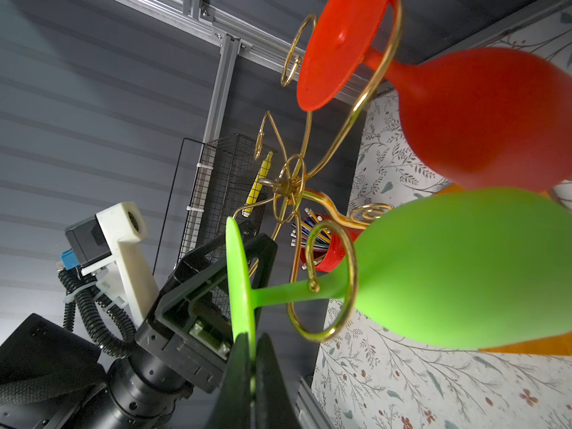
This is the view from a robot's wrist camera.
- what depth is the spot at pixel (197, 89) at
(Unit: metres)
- Approximately 0.50 metres.
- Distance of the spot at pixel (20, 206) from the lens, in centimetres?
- Depth: 38 centimetres.
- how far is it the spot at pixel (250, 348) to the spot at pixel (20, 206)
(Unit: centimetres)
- The distance is about 57 centimetres.
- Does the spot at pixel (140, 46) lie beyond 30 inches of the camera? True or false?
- false
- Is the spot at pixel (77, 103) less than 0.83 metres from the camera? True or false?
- true
